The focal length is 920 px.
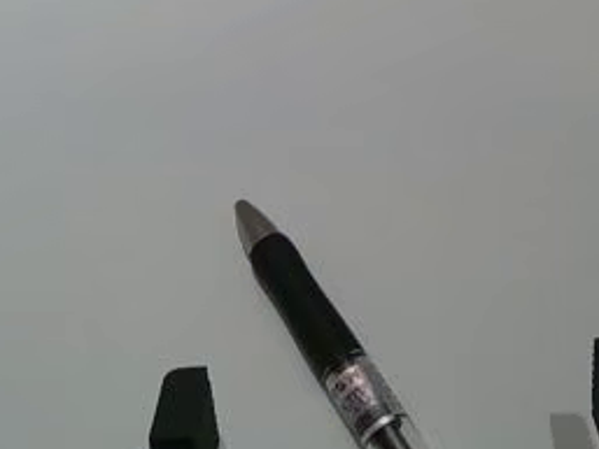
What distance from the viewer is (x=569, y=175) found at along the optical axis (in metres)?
0.245

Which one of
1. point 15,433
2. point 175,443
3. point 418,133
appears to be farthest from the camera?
point 418,133

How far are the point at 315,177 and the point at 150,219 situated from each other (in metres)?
0.045

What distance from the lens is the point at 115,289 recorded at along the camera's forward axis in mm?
236

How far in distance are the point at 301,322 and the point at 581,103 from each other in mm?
108

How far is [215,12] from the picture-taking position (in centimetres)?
29.1

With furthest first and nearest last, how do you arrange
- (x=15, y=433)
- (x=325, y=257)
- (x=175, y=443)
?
1. (x=325, y=257)
2. (x=15, y=433)
3. (x=175, y=443)

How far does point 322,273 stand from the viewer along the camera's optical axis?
0.767 ft

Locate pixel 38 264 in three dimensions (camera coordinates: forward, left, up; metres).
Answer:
(0.241, 0.065, -0.009)

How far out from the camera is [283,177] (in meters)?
0.251

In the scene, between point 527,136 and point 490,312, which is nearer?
point 490,312

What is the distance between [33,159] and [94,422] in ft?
0.266

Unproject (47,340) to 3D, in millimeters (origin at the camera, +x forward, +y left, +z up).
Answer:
(228, 59, -27)

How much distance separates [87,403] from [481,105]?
0.131 m

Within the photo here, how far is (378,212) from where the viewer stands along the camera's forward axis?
243 mm

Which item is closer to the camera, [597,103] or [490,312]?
[490,312]

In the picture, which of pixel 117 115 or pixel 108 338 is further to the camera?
pixel 117 115

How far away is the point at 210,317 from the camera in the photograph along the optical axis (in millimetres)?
229

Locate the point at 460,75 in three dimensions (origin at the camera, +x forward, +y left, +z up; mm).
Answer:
(269, -48, 44)

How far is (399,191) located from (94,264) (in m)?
0.081

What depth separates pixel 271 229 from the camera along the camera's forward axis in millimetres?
233

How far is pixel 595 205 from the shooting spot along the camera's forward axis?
24.0cm
